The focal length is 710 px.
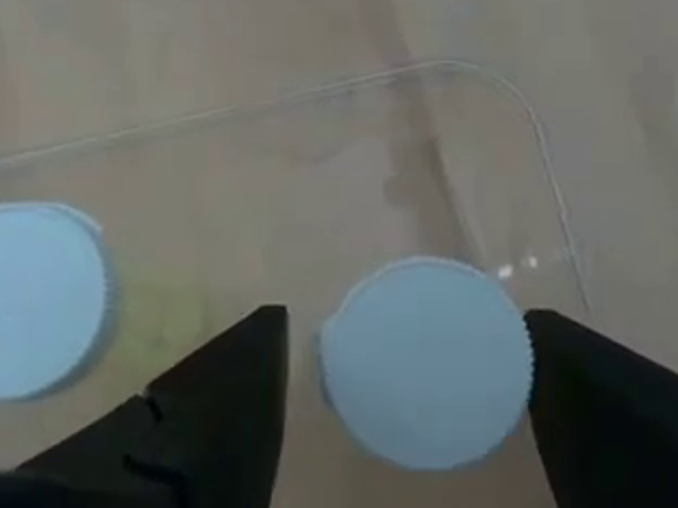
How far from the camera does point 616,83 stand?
6.44 inches

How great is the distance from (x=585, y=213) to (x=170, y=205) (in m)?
0.095

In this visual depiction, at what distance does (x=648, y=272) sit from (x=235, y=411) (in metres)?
0.113

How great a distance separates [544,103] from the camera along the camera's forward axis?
0.163 meters

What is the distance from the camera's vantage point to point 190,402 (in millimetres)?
74

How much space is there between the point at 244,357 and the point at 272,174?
3.24 inches

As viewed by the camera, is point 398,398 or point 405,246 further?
point 405,246

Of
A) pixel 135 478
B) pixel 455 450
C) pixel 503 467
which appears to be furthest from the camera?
pixel 503 467

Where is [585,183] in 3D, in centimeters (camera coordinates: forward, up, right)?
(16.0, 1.6, 5.7)

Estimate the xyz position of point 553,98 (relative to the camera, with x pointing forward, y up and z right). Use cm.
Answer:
(16.3, 3.7, 5.0)

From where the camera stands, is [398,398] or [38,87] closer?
[398,398]

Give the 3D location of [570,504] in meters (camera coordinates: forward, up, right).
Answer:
(0.090, -0.032, 0.030)

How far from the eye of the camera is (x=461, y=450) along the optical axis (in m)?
0.088

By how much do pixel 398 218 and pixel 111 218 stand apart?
0.066 meters

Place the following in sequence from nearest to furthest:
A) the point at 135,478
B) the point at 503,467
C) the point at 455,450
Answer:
1. the point at 135,478
2. the point at 455,450
3. the point at 503,467

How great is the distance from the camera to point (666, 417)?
0.232ft

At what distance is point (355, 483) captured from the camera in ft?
0.496

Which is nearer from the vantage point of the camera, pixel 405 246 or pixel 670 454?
pixel 670 454

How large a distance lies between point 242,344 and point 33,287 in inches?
1.15

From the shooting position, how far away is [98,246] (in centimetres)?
9.6

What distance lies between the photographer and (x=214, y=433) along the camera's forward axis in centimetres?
7.0

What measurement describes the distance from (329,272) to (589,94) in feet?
0.244

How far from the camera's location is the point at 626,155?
0.160 meters
